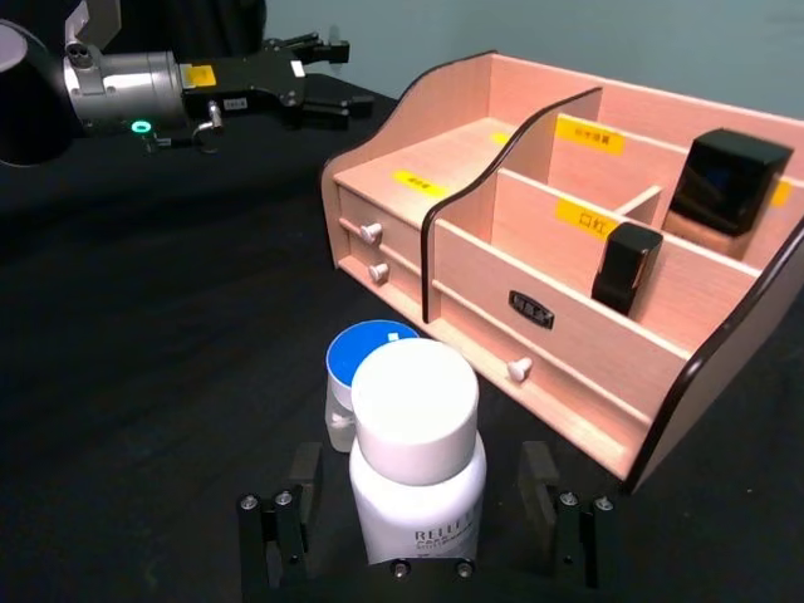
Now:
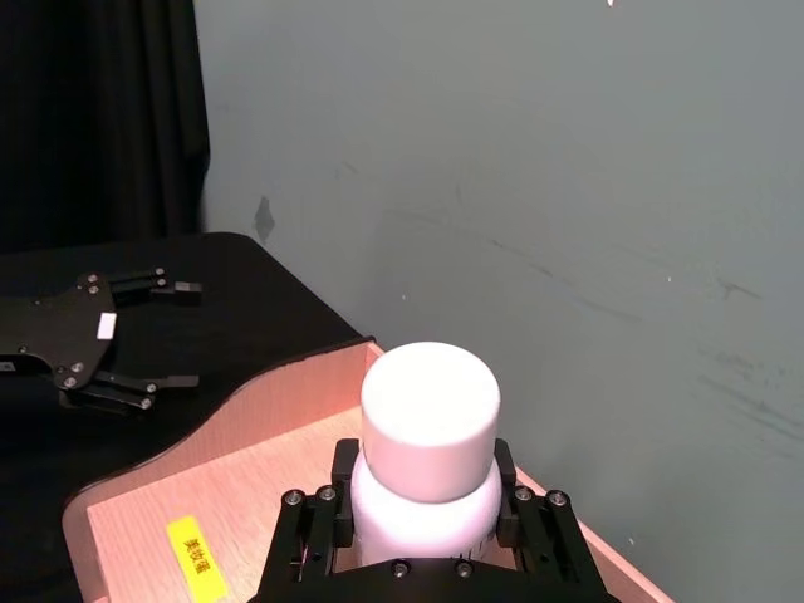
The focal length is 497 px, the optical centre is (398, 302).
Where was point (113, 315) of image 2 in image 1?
[299, 62]
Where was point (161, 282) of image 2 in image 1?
[318, 42]
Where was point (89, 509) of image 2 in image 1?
[335, 176]
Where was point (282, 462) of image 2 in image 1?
[449, 145]
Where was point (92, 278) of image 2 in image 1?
[272, 42]
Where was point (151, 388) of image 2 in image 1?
[344, 104]
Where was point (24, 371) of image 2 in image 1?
[253, 108]
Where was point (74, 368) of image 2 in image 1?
[291, 94]
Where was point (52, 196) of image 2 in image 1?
hidden
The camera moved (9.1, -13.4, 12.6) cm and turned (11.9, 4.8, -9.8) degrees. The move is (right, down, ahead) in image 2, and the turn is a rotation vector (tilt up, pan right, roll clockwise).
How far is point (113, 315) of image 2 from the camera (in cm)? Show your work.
Same point in image 1: (299, 62)
Lens distortion: small
With the camera's turn undone = (299, 62) rotated by (-11.9, -4.8, 9.8) degrees = (296, 161)
Disparity in x = 296 - 113 = 183 px
Pixels from centre = 296 - 398 = -102 px
Depth = (focal length * move right - pixels from centre * move ahead) / disparity = (497 * 9.1 - (-102) * 12.6) / 183 = (4522.7 - (-1285.2)) / 183 = 5807.9 / 183 = 31.7 cm
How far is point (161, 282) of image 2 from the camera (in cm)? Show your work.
Same point in image 1: (318, 42)
Lens distortion: small
With the camera's turn undone = (318, 42) rotated by (-11.9, -4.8, 9.8) degrees = (317, 147)
Disparity in x = 317 - 161 = 156 px
Pixels from centre = 317 - 398 = -81 px
Depth = (focal length * move right - pixels from centre * move ahead) / disparity = (497 * 9.1 - (-81) * 12.6) / 156 = (4522.7 - (-1020.6)) / 156 = 5543.3 / 156 = 35.5 cm
